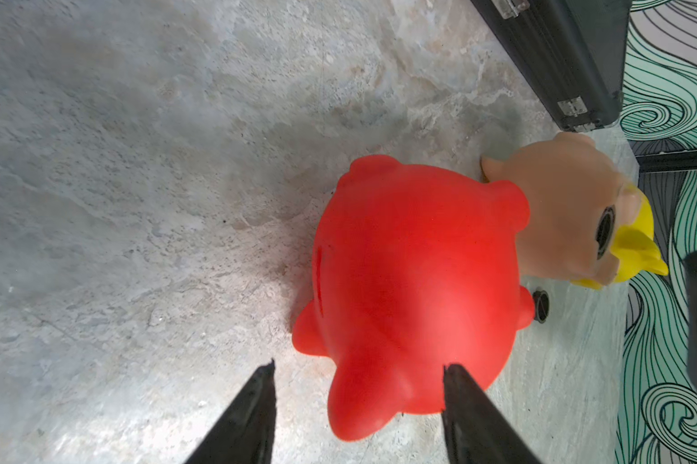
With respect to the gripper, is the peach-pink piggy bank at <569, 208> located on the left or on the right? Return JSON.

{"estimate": "right"}

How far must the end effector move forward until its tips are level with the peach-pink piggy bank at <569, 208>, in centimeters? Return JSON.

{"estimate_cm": 14.4}

